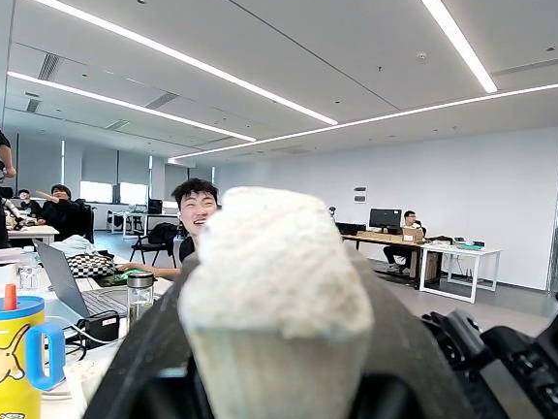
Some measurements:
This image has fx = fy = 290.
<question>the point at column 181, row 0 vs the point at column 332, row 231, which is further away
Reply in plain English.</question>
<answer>The point at column 181, row 0, I'd say.</answer>
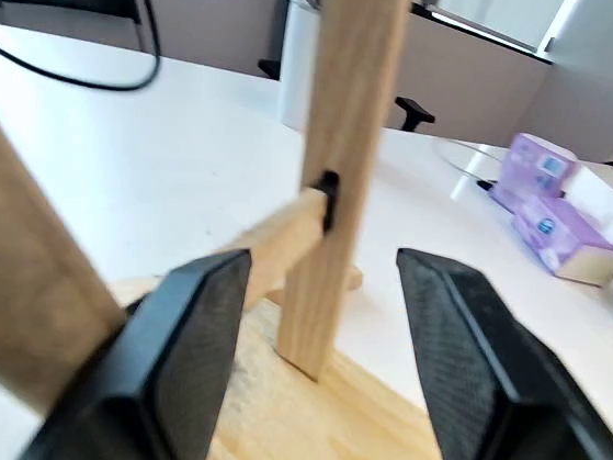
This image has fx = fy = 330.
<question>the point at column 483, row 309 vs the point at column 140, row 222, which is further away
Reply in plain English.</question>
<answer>The point at column 140, row 222, I'd say.</answer>
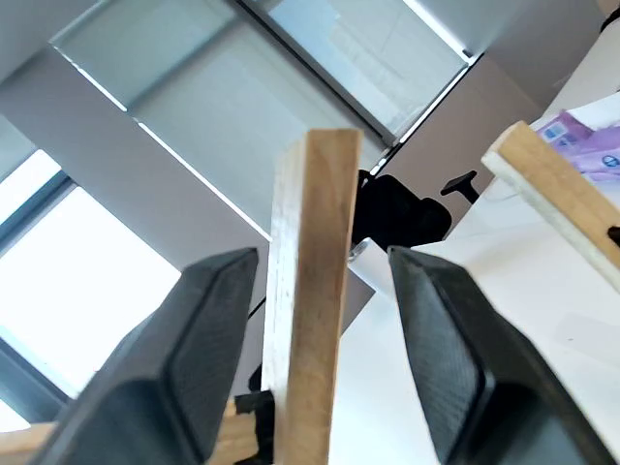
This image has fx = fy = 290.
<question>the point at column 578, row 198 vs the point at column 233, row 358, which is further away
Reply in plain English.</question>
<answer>The point at column 578, row 198, I'd say.</answer>
